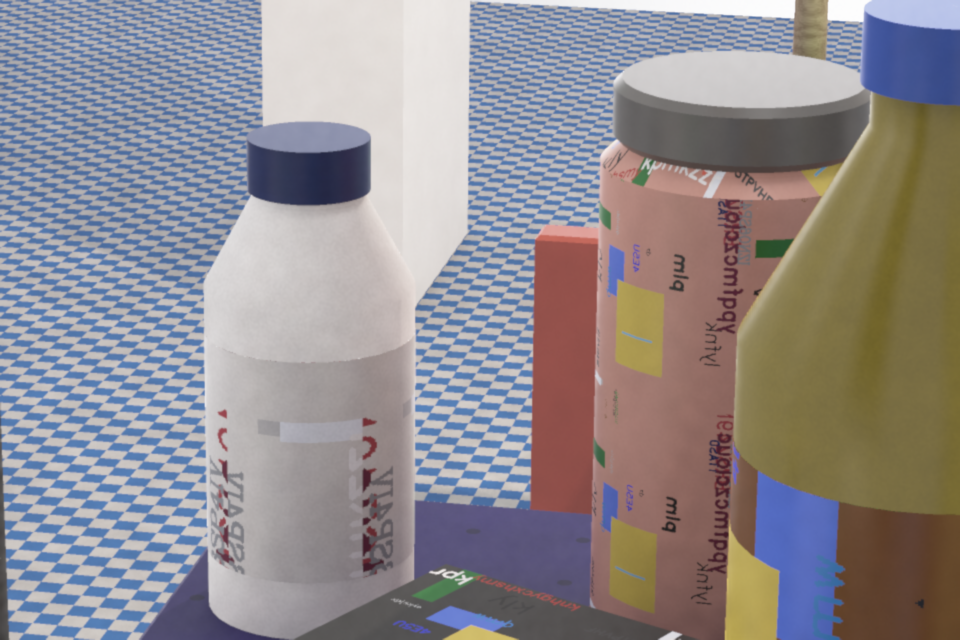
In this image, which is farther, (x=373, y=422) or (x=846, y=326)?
(x=373, y=422)

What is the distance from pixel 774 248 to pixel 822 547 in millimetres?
173

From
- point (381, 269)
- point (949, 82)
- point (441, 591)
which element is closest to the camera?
point (949, 82)

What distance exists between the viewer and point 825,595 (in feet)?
1.764

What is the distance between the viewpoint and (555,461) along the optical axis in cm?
274.7

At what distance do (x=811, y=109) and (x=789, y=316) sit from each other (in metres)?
0.166

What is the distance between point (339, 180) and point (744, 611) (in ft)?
0.717

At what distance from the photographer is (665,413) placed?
0.717 metres

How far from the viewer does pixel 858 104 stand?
2.314 ft

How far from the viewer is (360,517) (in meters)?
0.757

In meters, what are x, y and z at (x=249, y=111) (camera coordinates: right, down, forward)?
(-0.335, -0.303, 4.524)

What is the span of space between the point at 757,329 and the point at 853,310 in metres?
0.023

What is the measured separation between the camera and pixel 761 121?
69.3 cm

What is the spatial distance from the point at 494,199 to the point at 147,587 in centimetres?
135.7

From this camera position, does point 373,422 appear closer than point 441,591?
No

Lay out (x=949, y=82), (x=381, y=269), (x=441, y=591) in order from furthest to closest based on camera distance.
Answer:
1. (x=381, y=269)
2. (x=441, y=591)
3. (x=949, y=82)

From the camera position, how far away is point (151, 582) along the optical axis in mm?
2845

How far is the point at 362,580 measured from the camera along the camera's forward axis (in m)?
0.763

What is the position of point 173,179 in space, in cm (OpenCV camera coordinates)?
(-41.0, -18.8, 416.5)

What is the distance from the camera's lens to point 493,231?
3946 mm

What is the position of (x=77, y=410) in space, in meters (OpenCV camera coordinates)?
(-0.425, 0.095, 3.287)

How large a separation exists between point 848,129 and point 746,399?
170mm

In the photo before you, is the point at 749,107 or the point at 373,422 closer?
the point at 749,107
